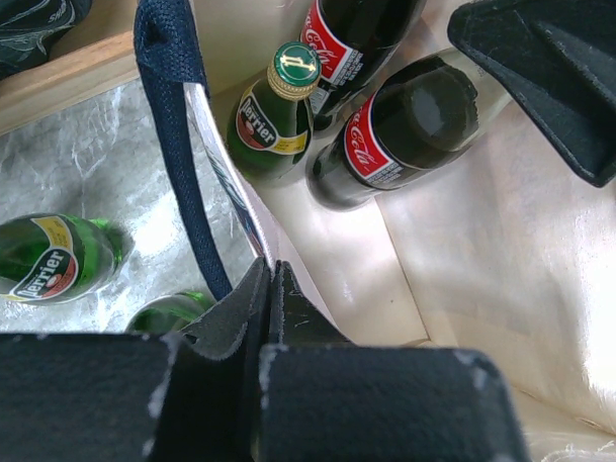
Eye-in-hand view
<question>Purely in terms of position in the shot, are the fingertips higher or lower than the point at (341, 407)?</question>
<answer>Higher.</answer>
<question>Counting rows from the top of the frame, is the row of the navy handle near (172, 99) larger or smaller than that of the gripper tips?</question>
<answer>Smaller.</answer>
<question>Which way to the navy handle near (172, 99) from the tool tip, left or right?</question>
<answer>Left.</answer>
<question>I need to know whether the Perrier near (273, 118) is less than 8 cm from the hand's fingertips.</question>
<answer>Nope.</answer>
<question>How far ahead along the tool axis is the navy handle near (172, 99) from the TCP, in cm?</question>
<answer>3.9 cm.</answer>
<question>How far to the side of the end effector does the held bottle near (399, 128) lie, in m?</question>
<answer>Right: 0.061 m.</answer>
